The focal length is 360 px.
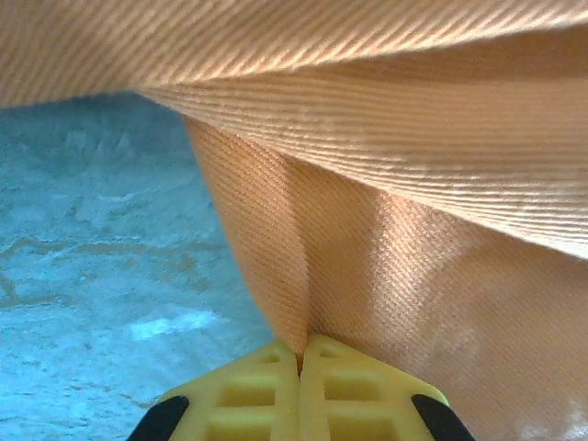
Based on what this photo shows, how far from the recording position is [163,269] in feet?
0.31

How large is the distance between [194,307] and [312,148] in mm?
55

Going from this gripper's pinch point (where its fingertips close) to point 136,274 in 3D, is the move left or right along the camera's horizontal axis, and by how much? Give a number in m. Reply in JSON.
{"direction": "left", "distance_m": 0.044}

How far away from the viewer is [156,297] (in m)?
0.10

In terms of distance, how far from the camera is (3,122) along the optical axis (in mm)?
85

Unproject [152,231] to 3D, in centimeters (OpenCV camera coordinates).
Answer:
(-3.7, 0.3, 9.2)

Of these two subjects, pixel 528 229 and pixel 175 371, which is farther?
pixel 175 371

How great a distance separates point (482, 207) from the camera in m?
0.07

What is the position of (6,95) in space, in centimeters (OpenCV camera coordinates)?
(-6.2, -2.7, 7.6)

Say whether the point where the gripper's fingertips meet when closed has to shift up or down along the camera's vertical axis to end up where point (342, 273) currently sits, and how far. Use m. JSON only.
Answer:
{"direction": "up", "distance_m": 0.022}

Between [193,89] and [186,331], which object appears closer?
[193,89]

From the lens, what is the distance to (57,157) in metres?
0.09

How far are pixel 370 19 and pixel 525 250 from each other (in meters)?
0.07

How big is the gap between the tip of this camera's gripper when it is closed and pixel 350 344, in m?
0.01

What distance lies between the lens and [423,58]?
7.4 centimetres

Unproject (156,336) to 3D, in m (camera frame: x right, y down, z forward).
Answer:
(-0.039, 0.033, 0.101)

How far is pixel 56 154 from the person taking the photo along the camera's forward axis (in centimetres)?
8.7

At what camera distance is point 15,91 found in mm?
75

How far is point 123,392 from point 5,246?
0.05 m

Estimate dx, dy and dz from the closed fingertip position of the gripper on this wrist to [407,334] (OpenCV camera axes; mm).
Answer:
(29, -5, 2)

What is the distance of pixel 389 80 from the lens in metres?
0.07

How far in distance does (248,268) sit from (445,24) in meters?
0.07

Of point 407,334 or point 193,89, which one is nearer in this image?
point 193,89

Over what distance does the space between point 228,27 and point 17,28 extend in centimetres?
4.1

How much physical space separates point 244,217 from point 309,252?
18mm
